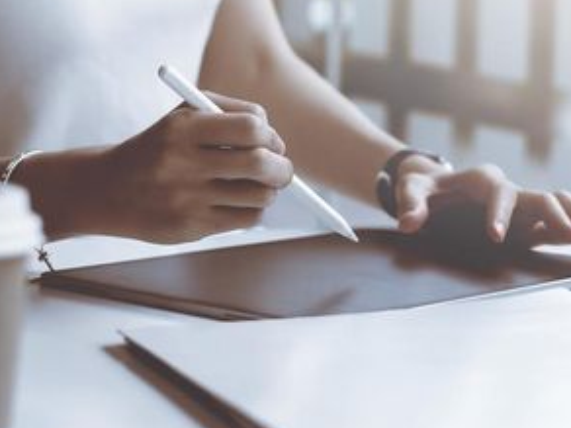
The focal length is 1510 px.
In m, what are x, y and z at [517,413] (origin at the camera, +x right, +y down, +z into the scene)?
(0.11, 0.09, 0.70)

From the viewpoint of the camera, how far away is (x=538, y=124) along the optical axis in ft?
8.87

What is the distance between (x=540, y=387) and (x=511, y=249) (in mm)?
426

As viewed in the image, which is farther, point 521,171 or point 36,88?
point 521,171

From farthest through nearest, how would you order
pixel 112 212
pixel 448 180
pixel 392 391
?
pixel 448 180
pixel 112 212
pixel 392 391

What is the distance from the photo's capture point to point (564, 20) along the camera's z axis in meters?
2.51

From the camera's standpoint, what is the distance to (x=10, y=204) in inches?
23.6

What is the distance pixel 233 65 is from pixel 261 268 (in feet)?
2.09

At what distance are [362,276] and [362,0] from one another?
2296 millimetres

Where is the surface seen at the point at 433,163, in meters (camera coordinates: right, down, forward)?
(0.13, -0.05, 1.36)

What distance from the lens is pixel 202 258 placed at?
44.0 inches

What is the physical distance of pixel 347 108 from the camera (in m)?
1.57

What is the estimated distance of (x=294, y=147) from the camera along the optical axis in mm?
1582

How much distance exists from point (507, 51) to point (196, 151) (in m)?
1.82

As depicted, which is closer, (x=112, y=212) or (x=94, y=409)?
(x=94, y=409)

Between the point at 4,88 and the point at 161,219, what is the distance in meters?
0.49

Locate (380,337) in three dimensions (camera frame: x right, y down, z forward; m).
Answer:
(0.05, 0.07, 0.85)

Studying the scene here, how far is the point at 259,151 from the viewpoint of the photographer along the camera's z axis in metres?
0.97

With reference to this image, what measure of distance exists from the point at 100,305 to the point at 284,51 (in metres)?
0.70

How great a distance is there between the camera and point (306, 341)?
83 cm

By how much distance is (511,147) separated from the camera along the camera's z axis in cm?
281

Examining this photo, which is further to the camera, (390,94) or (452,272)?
(390,94)

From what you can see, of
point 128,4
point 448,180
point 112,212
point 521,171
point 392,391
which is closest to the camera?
point 392,391
